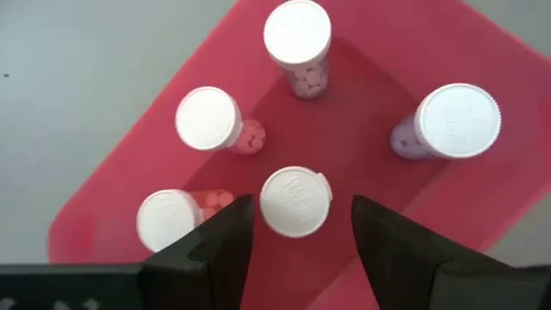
Which is more close to camera, the red bin at 362,129 or the point at 458,102?
The point at 458,102.

If I'm looking through this camera, how far away is the point at 254,91? Give it in millimetres.
173mm.

From the camera's viewpoint, is the point at 20,132 closer in than the point at 355,294? Write 1 for yes and 0 for no.
0

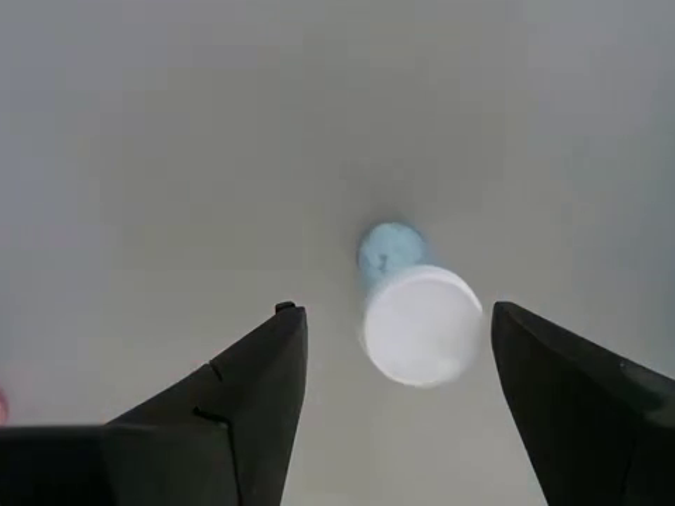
Which is more close to camera, the white cap at 422,326 or the point at 131,114?
The white cap at 422,326.

If I'm looking through this camera, how far away is the point at 384,127? Give it in millimetres.
147mm.

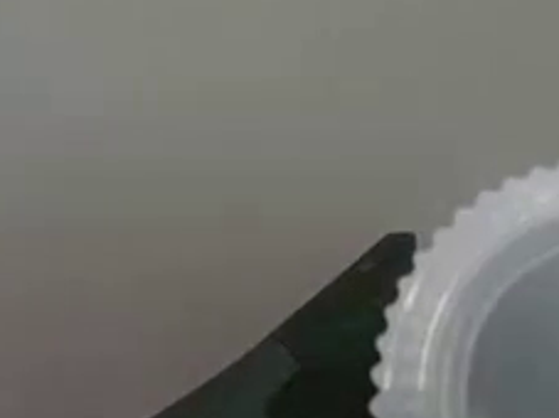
If I'm looking through this camera, how far away is the point at 109,288? Give it in millimetres.
120mm.

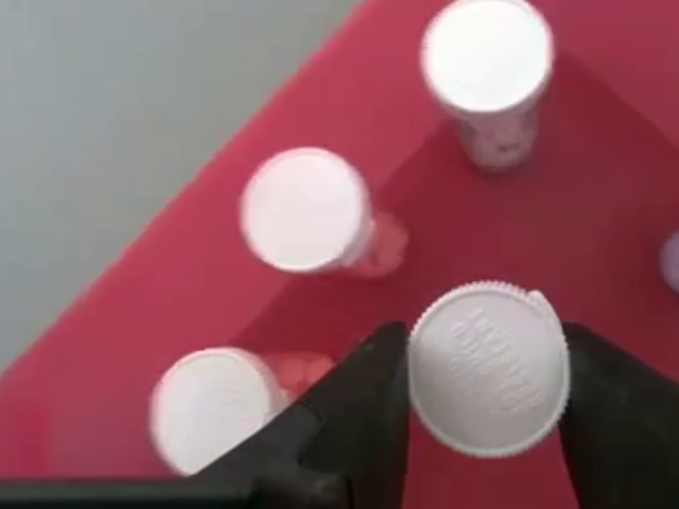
If I'm looking through this camera, how far away is the white cap at 488,438? Give it in millimetres.
93mm.

